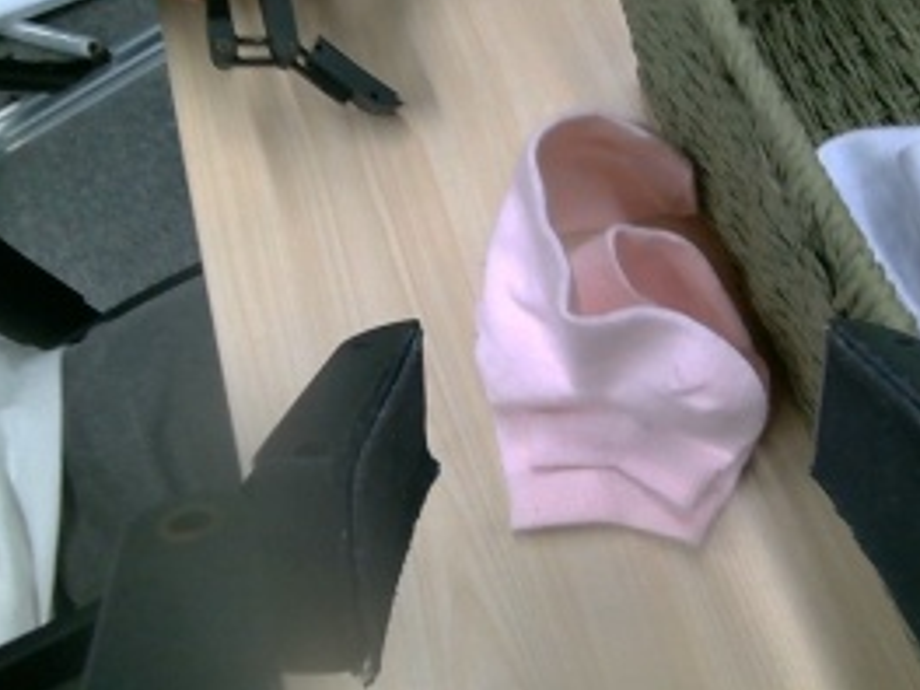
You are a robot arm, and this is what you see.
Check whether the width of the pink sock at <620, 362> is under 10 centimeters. yes
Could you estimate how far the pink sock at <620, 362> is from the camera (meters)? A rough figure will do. 0.20 meters
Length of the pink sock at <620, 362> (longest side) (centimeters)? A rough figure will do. 12 centimeters
